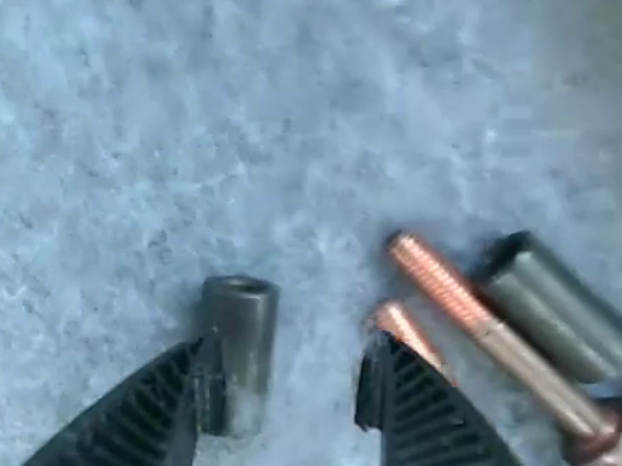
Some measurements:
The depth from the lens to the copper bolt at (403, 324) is 153 mm.
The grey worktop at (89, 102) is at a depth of 148 mm.
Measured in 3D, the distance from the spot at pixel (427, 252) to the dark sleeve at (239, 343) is 48 mm.
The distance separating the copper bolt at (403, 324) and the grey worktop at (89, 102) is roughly 91 mm.
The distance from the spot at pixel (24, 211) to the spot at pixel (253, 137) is 58 mm.
